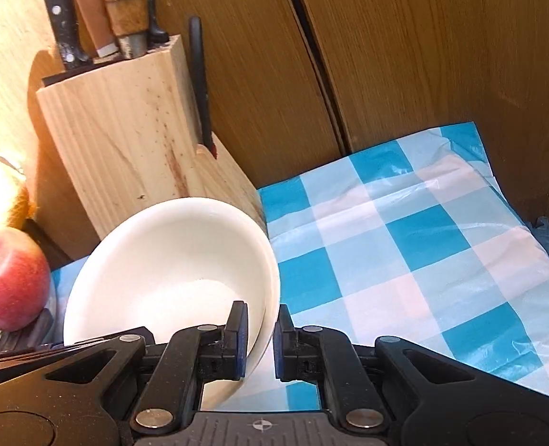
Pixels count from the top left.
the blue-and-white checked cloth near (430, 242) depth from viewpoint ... 26.4 cm
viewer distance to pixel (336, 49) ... 29.1 cm
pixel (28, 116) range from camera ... 28.1 cm
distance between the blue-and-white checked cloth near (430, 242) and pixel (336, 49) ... 18.6 cm
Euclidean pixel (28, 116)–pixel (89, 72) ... 13.7 cm
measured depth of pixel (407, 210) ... 29.7 cm
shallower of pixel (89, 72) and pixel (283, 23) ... Pixel (89, 72)
